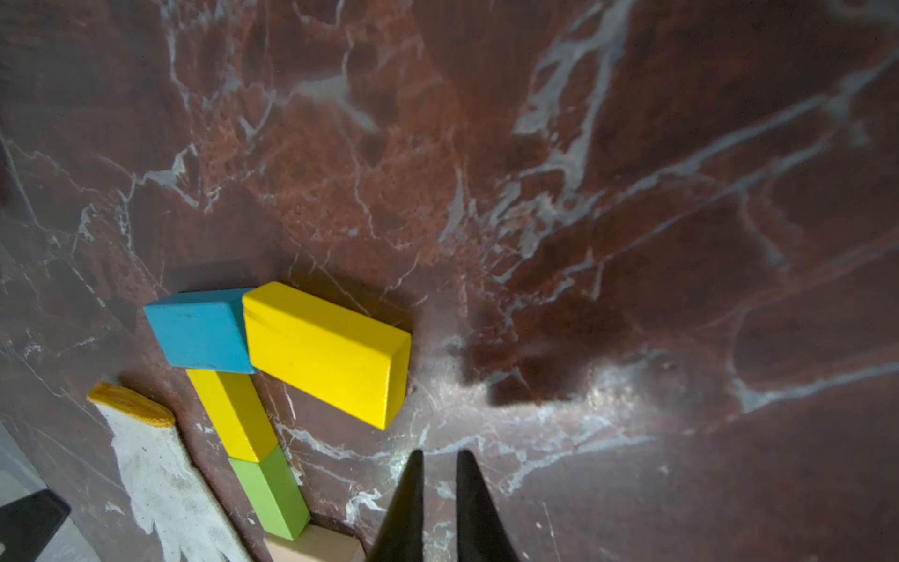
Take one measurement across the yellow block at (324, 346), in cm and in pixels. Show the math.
Real span ~ 3.3 cm
Edges: (306, 392), (340, 306)
Span in the image = sqrt((340 - 306)**2 + (392 - 306)**2) = 92 px
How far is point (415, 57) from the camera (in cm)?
7.8
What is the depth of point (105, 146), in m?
0.14
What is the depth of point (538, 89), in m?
0.07
